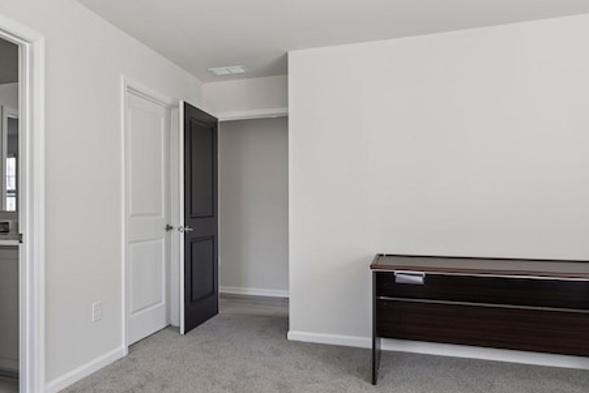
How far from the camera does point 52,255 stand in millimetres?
2539

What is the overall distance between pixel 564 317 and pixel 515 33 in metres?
1.95

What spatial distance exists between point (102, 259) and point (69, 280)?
342 mm

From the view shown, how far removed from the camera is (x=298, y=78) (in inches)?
150

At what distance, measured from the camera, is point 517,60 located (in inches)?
136

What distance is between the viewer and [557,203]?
3371mm

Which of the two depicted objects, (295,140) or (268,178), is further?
(268,178)

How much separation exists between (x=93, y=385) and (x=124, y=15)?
2391mm

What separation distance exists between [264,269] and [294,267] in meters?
1.91

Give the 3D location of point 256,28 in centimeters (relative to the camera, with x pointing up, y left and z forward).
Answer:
(120, 28, 330)

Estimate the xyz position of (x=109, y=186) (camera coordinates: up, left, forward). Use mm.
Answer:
(73, 1291, 3093)

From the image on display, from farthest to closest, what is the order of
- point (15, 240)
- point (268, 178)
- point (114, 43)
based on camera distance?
point (268, 178), point (114, 43), point (15, 240)

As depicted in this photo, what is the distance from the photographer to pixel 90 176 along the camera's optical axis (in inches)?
114

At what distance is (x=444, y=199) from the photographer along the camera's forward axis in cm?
354

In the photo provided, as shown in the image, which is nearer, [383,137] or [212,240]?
[383,137]

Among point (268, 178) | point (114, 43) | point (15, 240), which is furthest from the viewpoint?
point (268, 178)

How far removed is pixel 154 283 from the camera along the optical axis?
391 centimetres

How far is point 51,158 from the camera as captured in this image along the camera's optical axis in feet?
8.36

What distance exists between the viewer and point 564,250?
3348 mm

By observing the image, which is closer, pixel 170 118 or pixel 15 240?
pixel 15 240

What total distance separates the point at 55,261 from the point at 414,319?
235 centimetres

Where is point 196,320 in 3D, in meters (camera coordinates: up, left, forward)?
(-1.11, 0.88, 4.02)

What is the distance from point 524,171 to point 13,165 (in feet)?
12.4
